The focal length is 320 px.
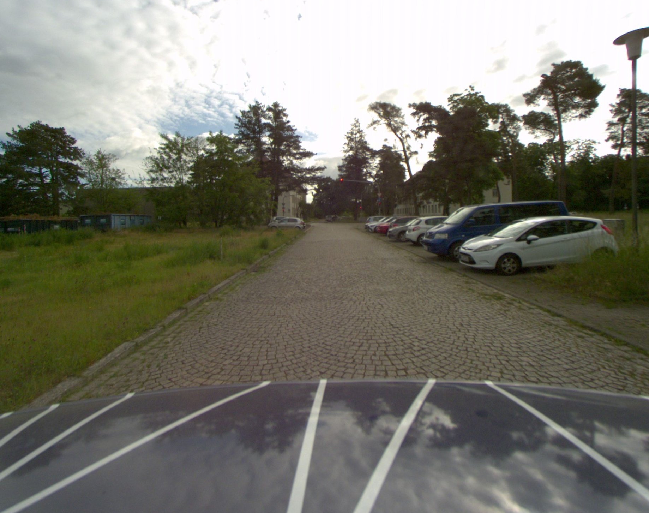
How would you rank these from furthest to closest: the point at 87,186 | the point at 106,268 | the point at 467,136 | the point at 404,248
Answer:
the point at 87,186 → the point at 467,136 → the point at 404,248 → the point at 106,268

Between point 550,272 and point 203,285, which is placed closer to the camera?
point 203,285

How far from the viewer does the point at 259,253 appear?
13302 mm

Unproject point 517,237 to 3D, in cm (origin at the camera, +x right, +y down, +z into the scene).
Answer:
(503, -51, 836)

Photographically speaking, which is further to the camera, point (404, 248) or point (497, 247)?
point (404, 248)

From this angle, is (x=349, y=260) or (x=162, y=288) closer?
(x=162, y=288)

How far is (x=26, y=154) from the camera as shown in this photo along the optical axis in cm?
5036

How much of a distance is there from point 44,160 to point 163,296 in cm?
6368

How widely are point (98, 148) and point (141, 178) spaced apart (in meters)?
39.6

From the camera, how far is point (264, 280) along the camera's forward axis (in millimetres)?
9111

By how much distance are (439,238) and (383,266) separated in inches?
91.3

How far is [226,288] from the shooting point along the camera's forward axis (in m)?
7.90

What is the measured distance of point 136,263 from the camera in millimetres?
9646

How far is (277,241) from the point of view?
18795 millimetres

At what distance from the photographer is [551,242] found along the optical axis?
27.1ft

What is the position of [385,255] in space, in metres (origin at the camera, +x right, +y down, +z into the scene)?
(2.46, -0.09, 12.97)

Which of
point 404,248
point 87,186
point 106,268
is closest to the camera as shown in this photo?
point 106,268

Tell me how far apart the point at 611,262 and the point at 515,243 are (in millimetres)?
1891

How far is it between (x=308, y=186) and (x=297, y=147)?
22.6 feet

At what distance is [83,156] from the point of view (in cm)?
5411

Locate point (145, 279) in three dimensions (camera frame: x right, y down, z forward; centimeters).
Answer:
(-451, 55, 820)

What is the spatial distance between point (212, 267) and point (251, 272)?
1.23 meters

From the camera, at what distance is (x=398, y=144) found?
50859mm
